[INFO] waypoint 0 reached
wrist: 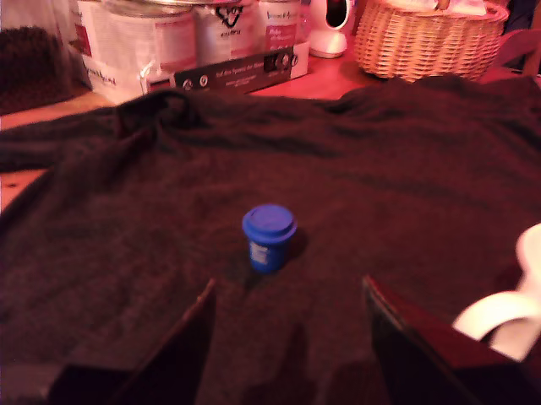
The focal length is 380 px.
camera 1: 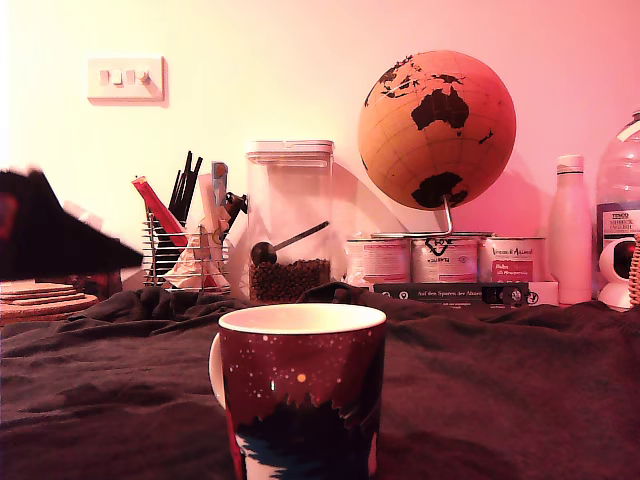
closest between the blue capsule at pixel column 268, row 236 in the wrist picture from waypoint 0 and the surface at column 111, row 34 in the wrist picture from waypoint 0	blue capsule at pixel column 268, row 236 in the wrist picture from waypoint 0
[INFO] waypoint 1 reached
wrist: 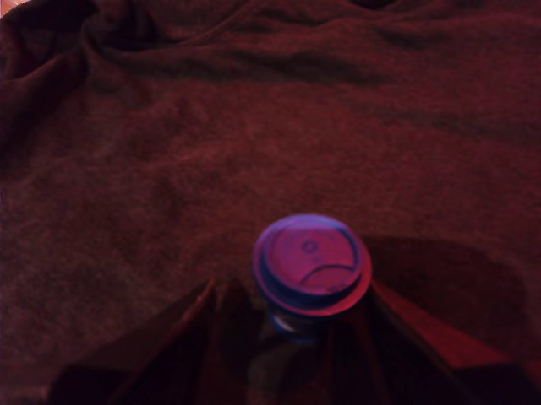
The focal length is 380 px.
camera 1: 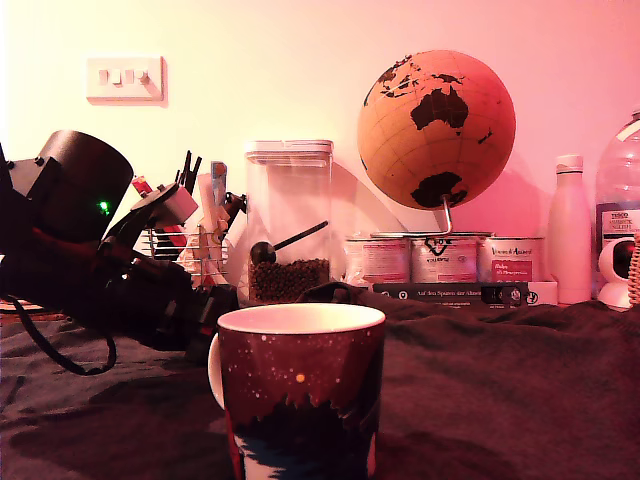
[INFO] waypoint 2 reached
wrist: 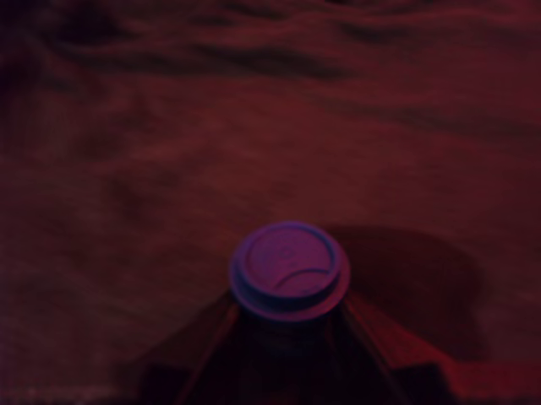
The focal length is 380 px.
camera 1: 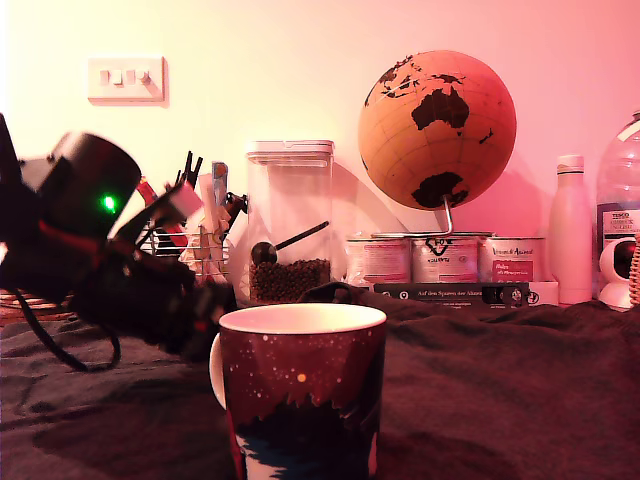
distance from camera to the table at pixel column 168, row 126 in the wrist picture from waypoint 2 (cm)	20.7
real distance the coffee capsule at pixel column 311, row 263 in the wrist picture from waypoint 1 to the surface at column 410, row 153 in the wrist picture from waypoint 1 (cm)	12.4
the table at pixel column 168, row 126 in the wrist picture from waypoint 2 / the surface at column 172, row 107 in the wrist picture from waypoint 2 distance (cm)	1.8
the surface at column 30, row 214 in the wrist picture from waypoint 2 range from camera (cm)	16.0
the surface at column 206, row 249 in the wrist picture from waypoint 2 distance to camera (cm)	15.8
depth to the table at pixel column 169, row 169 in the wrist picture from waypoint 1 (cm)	19.4
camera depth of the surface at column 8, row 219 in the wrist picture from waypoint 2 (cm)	15.8
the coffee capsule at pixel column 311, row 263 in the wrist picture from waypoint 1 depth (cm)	11.1
